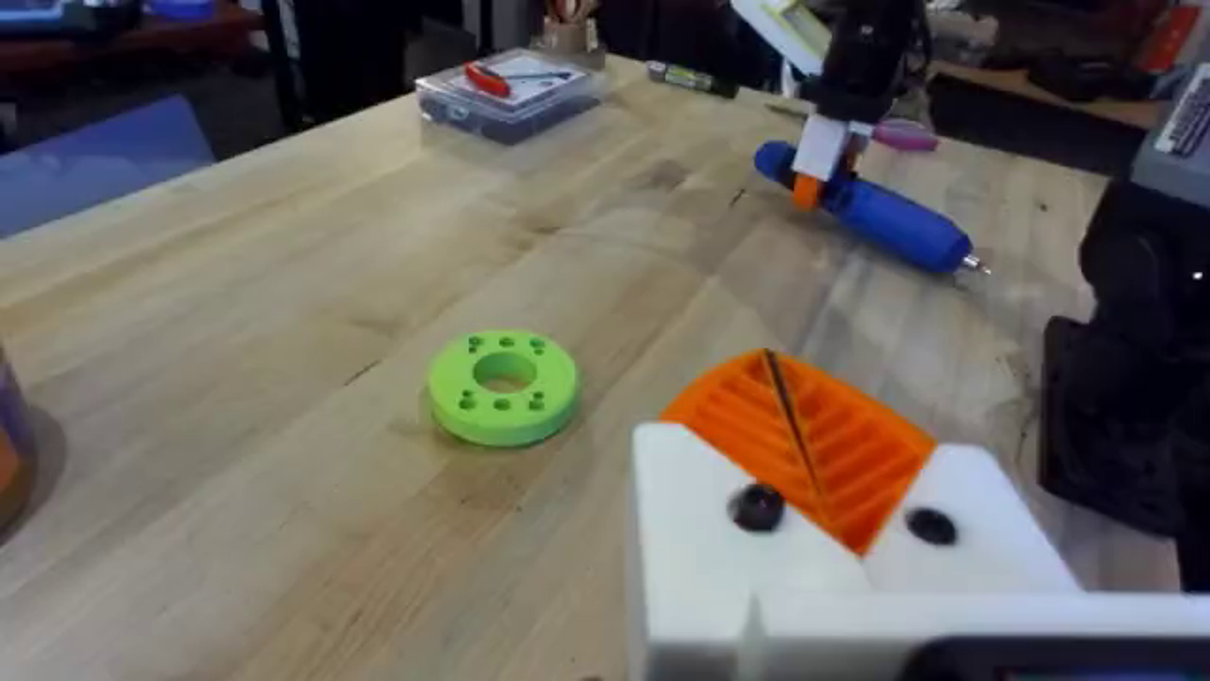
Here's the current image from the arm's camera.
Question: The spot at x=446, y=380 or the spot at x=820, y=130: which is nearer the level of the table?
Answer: spot at x=446, y=380

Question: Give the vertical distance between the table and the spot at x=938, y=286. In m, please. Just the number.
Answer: 0.000

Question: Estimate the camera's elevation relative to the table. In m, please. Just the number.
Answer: 0.287

